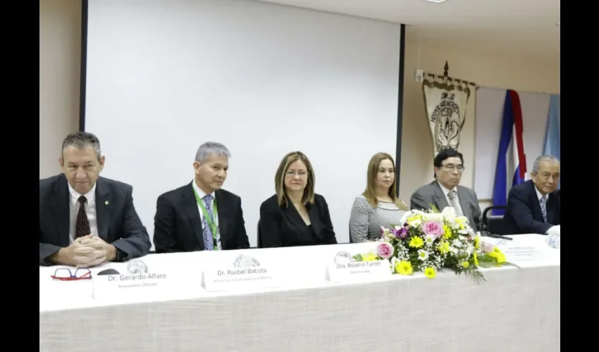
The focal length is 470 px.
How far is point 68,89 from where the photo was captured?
3.68 metres

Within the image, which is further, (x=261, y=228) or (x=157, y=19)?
(x=157, y=19)

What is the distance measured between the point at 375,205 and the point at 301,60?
1780mm

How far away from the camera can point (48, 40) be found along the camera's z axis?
3582mm

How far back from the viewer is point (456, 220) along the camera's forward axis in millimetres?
1927

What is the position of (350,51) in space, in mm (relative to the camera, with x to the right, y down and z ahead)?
(477, -1160, 4387)

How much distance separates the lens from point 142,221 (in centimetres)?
366

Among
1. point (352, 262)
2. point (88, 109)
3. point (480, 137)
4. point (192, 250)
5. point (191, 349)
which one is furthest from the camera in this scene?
point (480, 137)

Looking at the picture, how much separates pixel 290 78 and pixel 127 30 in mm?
1390

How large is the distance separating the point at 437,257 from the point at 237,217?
1212mm

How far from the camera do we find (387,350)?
5.45ft

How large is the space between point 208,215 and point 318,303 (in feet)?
3.86

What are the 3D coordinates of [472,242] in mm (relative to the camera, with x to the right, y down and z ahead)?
(701, 270, 1904)

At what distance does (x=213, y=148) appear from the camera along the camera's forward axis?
2.57 metres

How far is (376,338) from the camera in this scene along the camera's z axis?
1.64 m

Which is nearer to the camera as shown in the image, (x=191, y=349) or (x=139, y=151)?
(x=191, y=349)

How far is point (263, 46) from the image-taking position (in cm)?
404

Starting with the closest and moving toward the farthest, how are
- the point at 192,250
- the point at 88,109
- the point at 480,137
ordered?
the point at 192,250 → the point at 88,109 → the point at 480,137

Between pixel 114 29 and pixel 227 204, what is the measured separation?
1795 mm

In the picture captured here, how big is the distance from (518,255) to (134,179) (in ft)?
8.99

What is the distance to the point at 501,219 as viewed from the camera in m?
3.80

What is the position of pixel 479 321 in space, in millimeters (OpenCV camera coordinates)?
(706, 570, 1843)

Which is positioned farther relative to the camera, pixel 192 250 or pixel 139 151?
pixel 139 151
